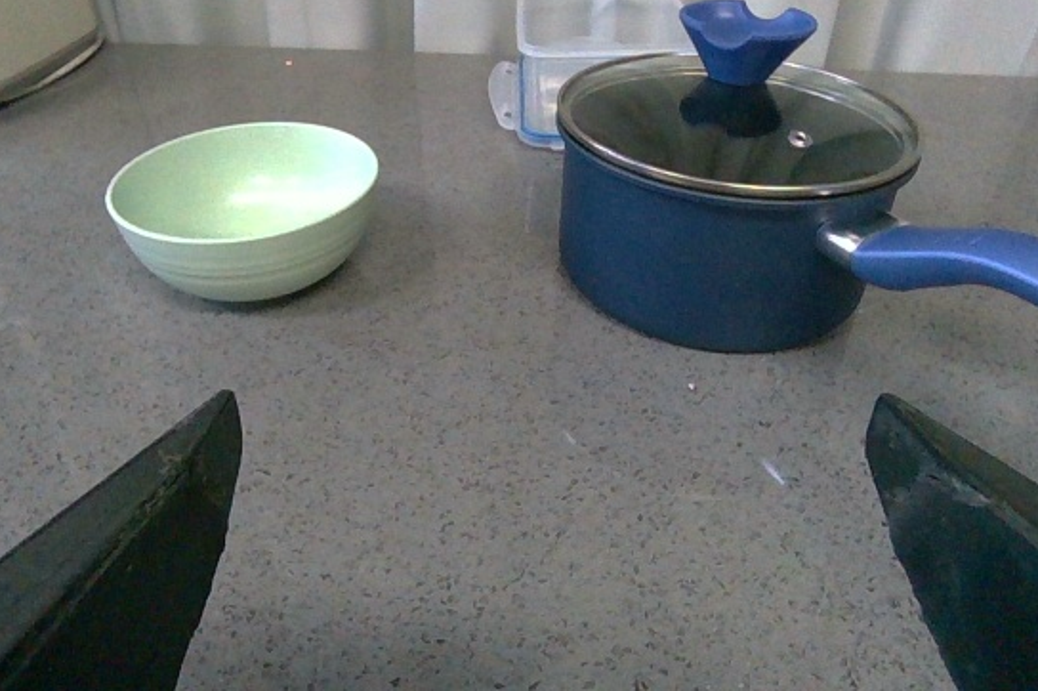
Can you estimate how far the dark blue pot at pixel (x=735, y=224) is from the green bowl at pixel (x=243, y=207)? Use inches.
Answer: 10.8in
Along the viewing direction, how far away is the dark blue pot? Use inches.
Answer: 12.2in
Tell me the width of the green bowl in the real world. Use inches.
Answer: 4.8in
